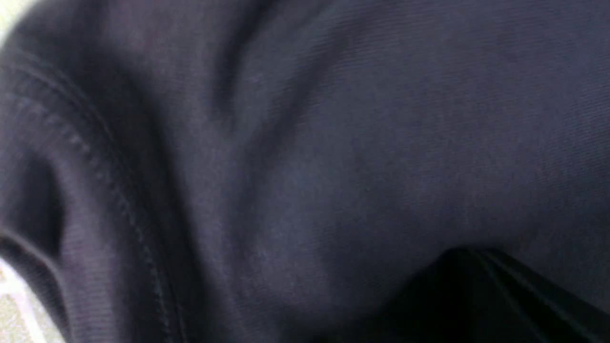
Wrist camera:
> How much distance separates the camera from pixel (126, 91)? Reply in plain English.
The depth of pixel (126, 91) is 10.4 centimetres.
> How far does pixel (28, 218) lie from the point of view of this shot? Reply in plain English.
The range from the camera to pixel (28, 218) is 9.6 centimetres.
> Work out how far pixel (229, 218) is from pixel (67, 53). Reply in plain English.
The actual distance between pixel (229, 218) and pixel (67, 53) is close to 5.4 centimetres.
